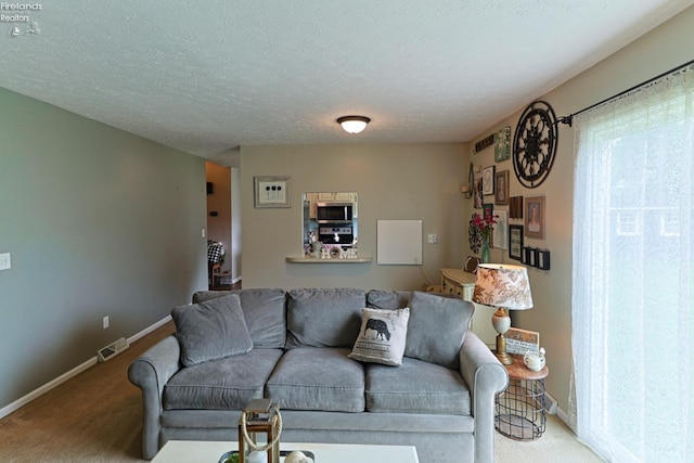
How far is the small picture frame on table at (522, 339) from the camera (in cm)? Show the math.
Endpoints: (505, 341), (540, 341)
Actual size: about 24.3 cm
Apparent size = 540 - 505 = 35 px
Focal length: about 360 px
Distance = focal length * actual size / apparent size = 360 * 24.3 / 35 = 249.9 cm
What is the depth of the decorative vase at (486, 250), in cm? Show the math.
Endpoints: (485, 237), (485, 263)
Actual size: about 28.0 cm
Apparent size = 263 - 237 = 26 px
Distance = focal length * actual size / apparent size = 360 * 28.0 / 26 = 387.7 cm
